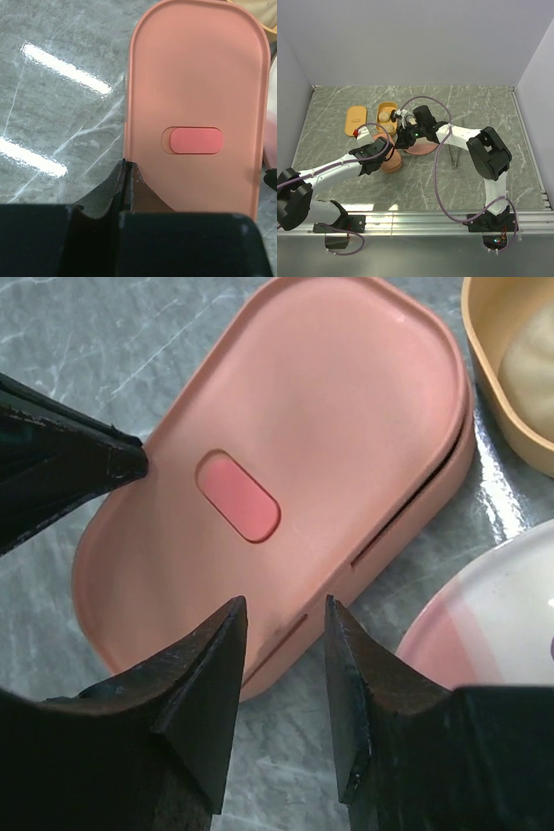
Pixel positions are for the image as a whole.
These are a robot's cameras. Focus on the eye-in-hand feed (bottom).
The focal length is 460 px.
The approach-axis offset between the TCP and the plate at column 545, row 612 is 0.4 inches.
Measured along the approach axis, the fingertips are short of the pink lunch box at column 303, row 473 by 2.0 inches.
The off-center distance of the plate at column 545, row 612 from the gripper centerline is 3.8 inches to the right.
